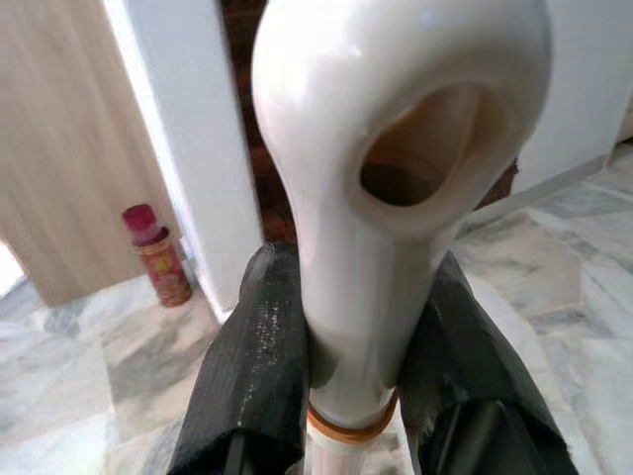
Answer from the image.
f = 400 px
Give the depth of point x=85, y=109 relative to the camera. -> 98.8 cm.
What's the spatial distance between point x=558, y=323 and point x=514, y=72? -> 113.9 cm.
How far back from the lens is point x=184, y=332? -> 108.8 cm.
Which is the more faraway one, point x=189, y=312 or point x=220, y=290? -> Point x=189, y=312.
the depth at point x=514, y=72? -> 4.9 cm.
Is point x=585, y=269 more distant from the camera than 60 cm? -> Yes.
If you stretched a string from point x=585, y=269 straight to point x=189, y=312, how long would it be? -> 114.2 cm.
